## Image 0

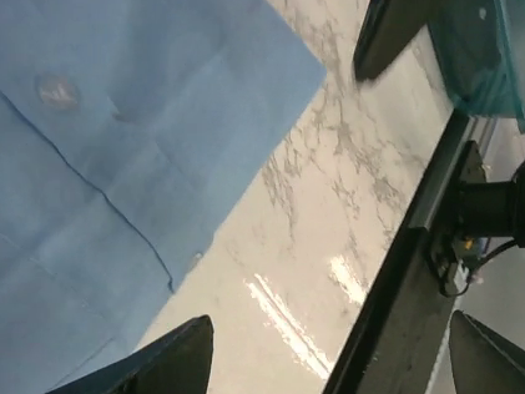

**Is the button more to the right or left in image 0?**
left

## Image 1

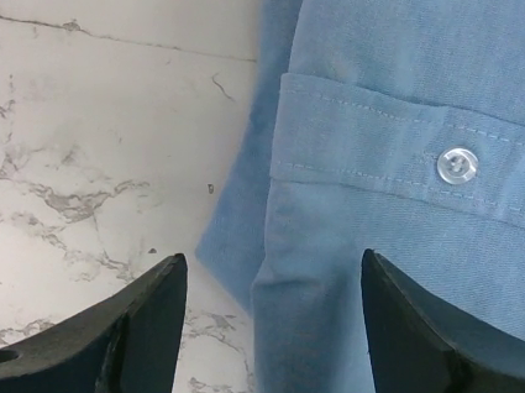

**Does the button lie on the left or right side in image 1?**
right

